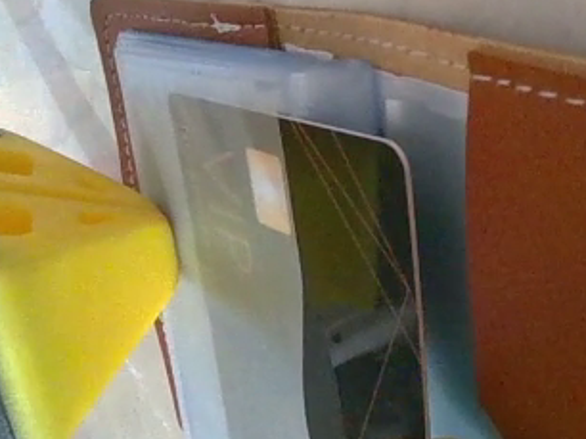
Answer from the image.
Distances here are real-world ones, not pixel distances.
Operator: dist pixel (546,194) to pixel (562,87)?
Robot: 1.1 centimeters
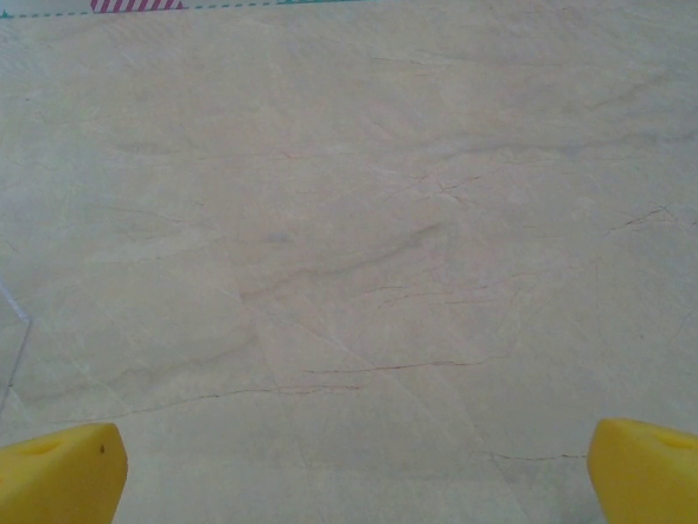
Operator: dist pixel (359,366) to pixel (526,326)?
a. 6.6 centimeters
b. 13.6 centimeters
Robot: a
